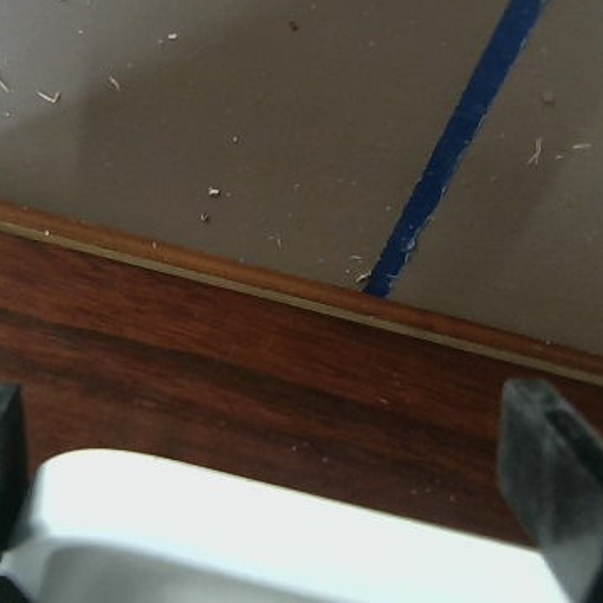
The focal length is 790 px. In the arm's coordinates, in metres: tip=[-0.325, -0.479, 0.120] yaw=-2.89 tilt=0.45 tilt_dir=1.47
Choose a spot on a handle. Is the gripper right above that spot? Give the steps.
Handle: at (279, 536)
Spot straight below the gripper: (311, 98)
Error right in the picture ≈ 0.006 m, after correcting for the viewing angle (in raw pixels, the point is left of the landing spot)
Error up in the picture ≈ -0.015 m
Picture right, in the arm's axes = (cos(yaw), sin(yaw)) = (cos(-2.89), sin(-2.89)) = (-0.969, -0.249)
Picture up, in the arm's axes = (-sin(yaw), cos(yaw)) = (0.249, -0.969)
Move = error right * picture right + error up * picture up = 0.006 * (-0.969, -0.249) + (-0.015) * (0.249, -0.969) = (-0.010, 0.013) m
Target = tip + move = (-0.325, -0.479) + (-0.010, 0.013) = (-0.335, -0.466) m
Length of the move = sqrt((-0.010)^2 + 0.013^2) = 0.016 m
Lined up (within 0.02 m)? 0.016 < 0.02, so yes
